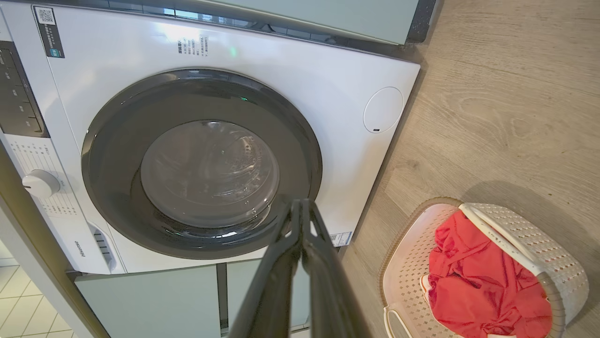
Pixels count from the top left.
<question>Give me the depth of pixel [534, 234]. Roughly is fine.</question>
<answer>315 millimetres</answer>
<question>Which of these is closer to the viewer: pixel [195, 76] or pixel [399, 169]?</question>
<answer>pixel [195, 76]</answer>
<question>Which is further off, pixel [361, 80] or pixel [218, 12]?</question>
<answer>pixel [361, 80]</answer>
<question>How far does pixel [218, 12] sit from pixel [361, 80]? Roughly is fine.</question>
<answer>312 millimetres</answer>
